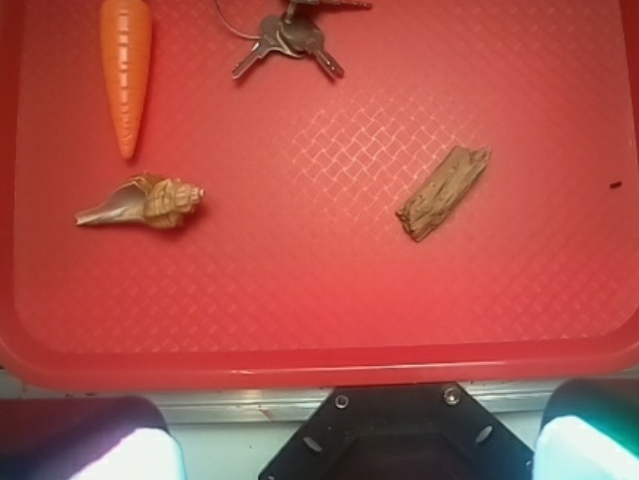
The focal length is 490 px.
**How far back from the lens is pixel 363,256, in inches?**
around 11.1in

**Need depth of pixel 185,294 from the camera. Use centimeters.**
around 28.8cm

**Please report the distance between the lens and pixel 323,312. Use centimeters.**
around 28.1cm

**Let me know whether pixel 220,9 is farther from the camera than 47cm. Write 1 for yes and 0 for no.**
0

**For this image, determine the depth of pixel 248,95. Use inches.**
around 11.6in

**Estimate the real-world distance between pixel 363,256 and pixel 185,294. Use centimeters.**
around 10.7cm

